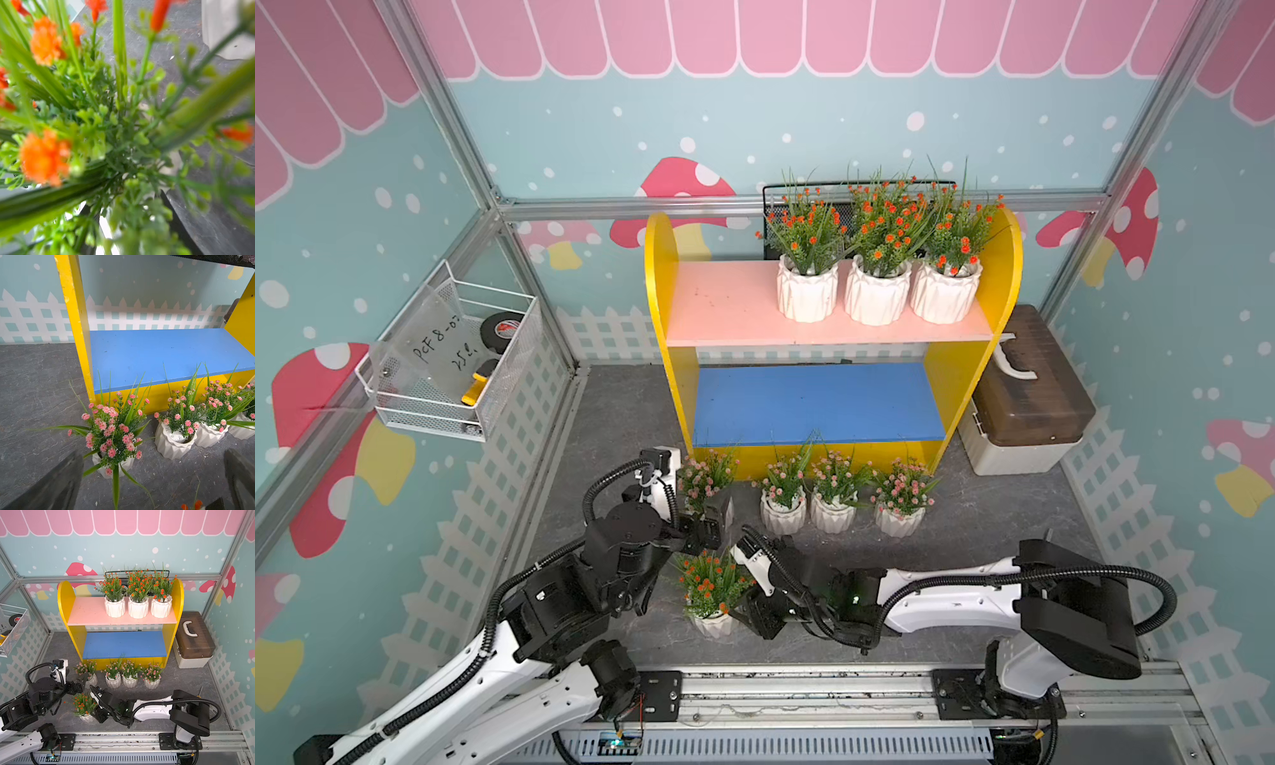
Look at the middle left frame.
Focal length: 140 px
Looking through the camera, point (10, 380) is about 48 centimetres away.
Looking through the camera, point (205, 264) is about 51 centimetres away.
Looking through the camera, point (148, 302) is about 58 centimetres away.
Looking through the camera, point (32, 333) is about 61 centimetres away.
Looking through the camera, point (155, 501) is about 30 centimetres away.
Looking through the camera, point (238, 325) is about 43 centimetres away.
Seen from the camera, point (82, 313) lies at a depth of 23 centimetres.
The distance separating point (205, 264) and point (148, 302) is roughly 26 centimetres.
